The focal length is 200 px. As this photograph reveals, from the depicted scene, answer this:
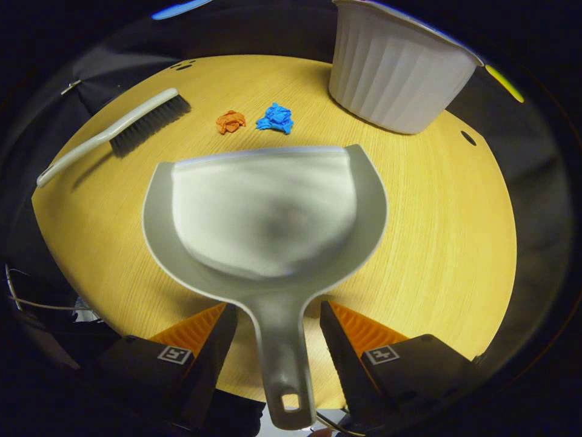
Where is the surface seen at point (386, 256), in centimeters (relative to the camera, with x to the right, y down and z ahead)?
(9.2, 4.0, 16.6)

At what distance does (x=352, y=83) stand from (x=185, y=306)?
0.349 metres

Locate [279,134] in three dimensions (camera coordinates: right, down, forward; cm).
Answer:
(-1.3, -11.7, 21.7)

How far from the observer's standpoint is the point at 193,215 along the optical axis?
0.545ft

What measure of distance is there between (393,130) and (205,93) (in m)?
0.329

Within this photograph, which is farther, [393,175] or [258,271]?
[393,175]

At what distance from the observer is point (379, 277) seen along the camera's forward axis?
15.9 centimetres

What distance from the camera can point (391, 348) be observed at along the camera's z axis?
0.217 ft

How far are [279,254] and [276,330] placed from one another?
0.074 meters

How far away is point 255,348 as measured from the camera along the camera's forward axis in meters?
0.129

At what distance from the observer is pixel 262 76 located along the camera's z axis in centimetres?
29.8

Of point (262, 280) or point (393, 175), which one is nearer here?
point (262, 280)

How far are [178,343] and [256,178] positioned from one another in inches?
6.44

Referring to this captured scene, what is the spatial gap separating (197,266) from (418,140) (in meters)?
0.354

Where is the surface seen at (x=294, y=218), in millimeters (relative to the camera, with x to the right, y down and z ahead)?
(3, 0, 173)

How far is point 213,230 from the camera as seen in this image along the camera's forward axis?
0.164 m

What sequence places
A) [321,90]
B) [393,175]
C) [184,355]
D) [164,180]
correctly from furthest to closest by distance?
[321,90]
[393,175]
[164,180]
[184,355]

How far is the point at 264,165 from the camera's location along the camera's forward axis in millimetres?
181

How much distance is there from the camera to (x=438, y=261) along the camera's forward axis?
16.6 centimetres

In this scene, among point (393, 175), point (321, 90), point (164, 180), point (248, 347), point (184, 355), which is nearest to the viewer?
point (184, 355)

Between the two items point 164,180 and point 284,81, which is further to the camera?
point 284,81

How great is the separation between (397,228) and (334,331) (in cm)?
13.0

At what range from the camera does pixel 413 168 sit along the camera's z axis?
21.3cm
